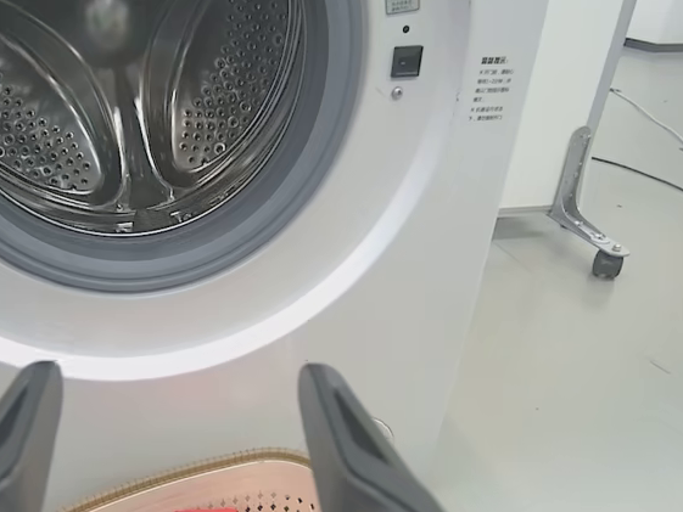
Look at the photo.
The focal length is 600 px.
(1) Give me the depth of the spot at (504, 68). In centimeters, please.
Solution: Roughly 46 cm.
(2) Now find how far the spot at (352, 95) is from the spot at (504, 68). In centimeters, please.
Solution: Roughly 10 cm.
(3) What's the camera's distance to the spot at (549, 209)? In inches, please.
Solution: Roughly 51 in.
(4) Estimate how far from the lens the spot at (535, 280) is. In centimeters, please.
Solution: Roughly 117 cm.
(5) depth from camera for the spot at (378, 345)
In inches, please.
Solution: Roughly 21 in.
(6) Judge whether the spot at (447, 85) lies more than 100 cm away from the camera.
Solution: No.
